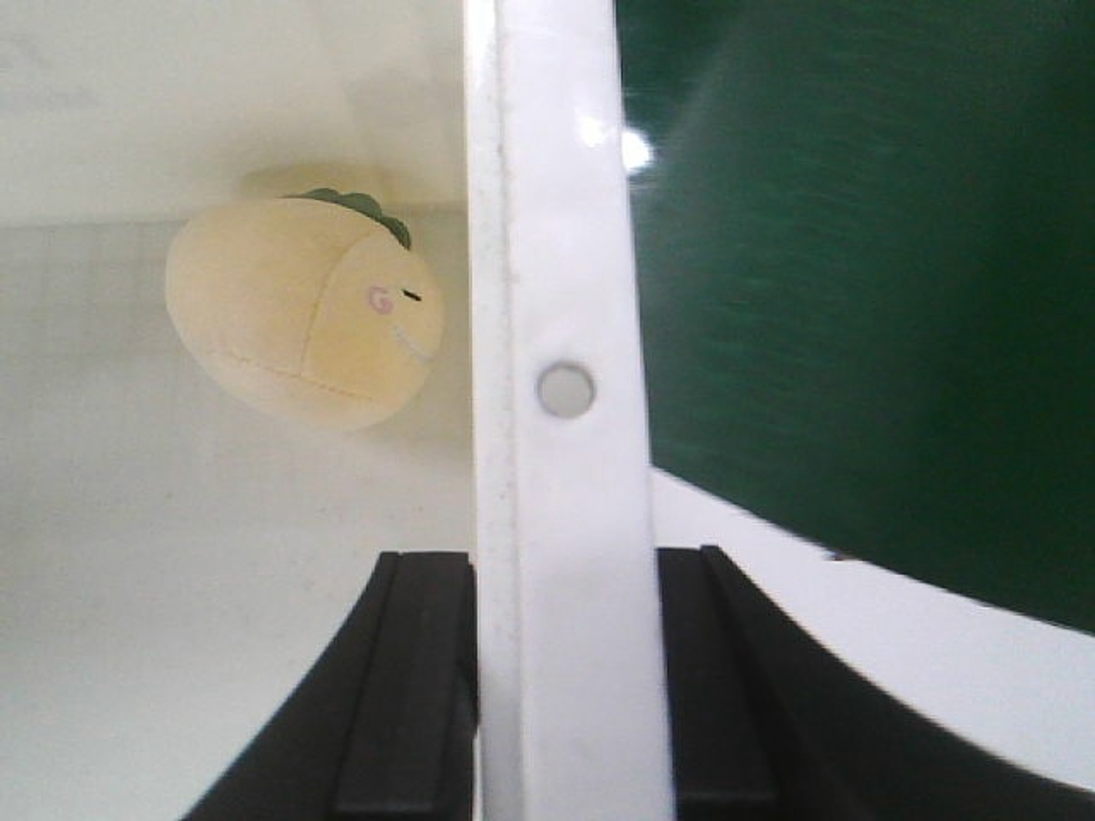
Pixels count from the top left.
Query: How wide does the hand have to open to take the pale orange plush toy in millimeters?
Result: 86
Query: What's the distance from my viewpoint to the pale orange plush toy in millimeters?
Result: 260
